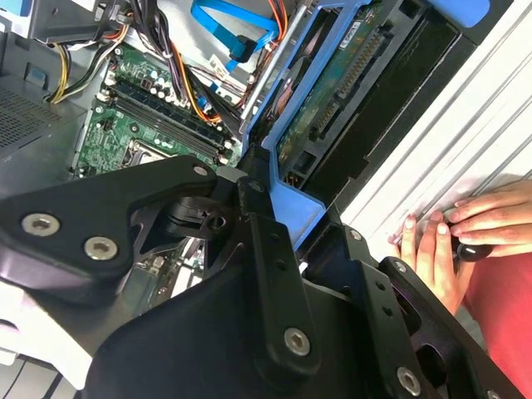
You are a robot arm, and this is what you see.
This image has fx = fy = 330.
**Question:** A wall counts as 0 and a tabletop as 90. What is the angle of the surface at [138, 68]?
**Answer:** roughly 82 deg

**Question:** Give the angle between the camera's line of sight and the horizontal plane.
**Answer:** roughly 60 deg

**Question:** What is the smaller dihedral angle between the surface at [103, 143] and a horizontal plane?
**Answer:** roughly 3 deg

